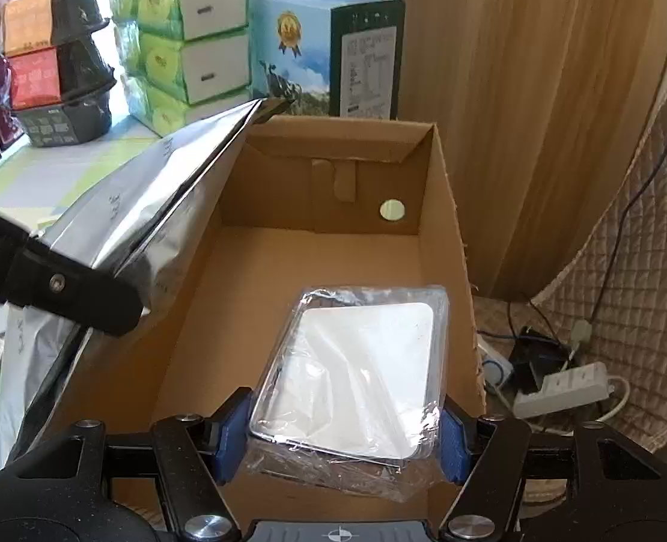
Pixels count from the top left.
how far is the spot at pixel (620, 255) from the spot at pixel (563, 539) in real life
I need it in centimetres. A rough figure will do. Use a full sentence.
A string stretched from the spot at pixel (563, 539) to the spot at pixel (620, 255) would measure 72 cm.

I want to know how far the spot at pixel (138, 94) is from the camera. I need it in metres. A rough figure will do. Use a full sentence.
Measured from the camera, the spot at pixel (138, 94) is 0.61 m away.

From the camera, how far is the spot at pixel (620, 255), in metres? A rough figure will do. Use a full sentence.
The camera is separated from the spot at pixel (620, 255) by 0.62 m.

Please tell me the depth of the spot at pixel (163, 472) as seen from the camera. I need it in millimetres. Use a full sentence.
The spot at pixel (163, 472) appears at a camera distance of 69 mm.

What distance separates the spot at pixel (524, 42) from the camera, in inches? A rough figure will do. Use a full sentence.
The spot at pixel (524, 42) is at a depth of 23 in.

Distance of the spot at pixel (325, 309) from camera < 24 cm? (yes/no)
yes

